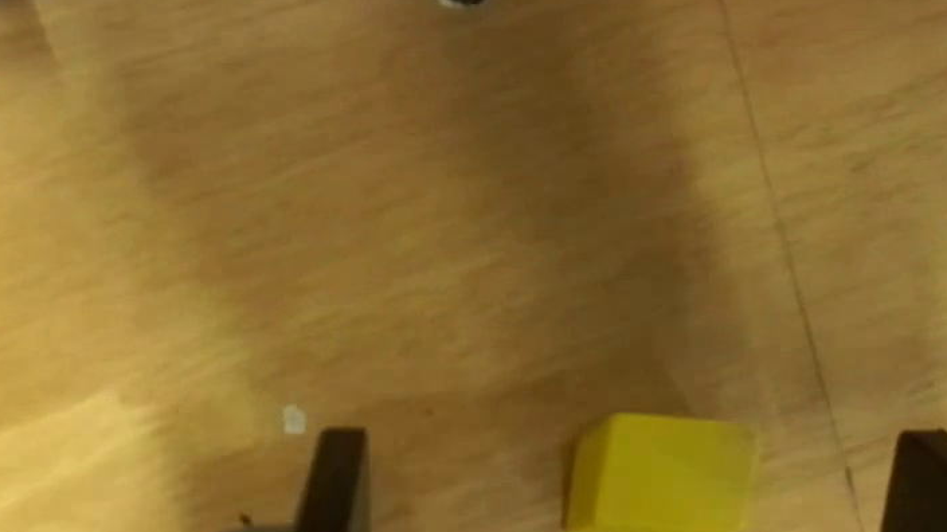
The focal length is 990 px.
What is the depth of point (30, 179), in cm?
16.6
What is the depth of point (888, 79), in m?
0.177
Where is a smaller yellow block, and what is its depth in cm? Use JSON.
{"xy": [664, 469], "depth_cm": 16.9}
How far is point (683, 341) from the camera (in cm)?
18.5
